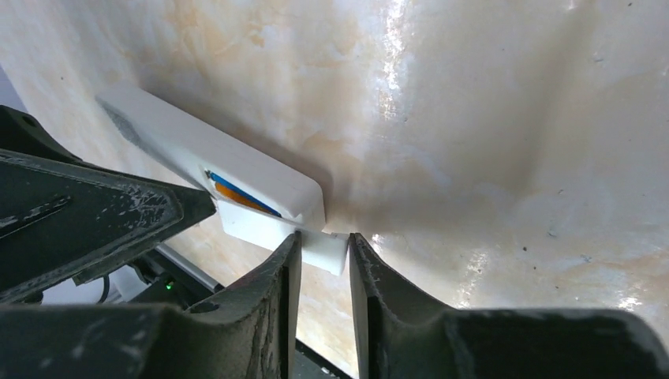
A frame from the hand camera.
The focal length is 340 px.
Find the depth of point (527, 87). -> 0.088 meters
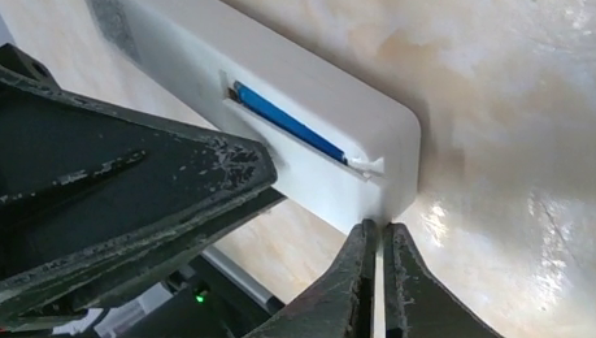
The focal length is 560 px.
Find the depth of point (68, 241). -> 0.162 meters
